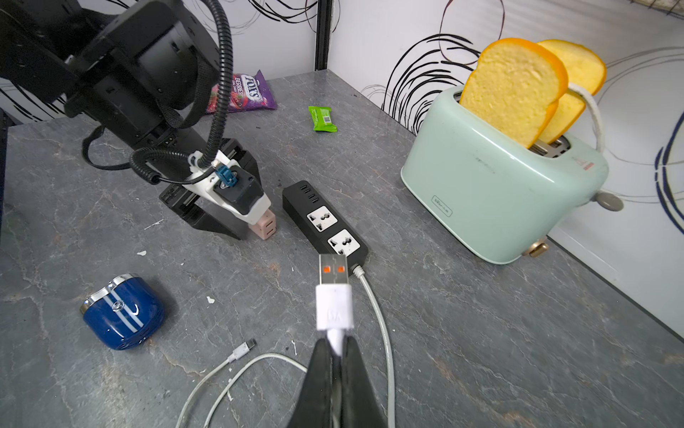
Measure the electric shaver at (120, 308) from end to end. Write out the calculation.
Physical size ≈ 6.9 cm
Edges: (103, 287), (146, 339)
Size in pixels = sqrt((146 - 103)^2 + (339 - 287)^2) = 67 px
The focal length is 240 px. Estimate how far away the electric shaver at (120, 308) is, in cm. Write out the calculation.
Distance = focal length * physical size / size in pixels = 240 * 6.9 / 67 = 24.7 cm
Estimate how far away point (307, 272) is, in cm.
33.2
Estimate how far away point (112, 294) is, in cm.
25.3
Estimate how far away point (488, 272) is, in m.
0.371
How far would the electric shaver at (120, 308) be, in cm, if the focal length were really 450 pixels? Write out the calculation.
Distance = focal length * physical size / size in pixels = 450 * 6.9 / 67 = 46.3 cm
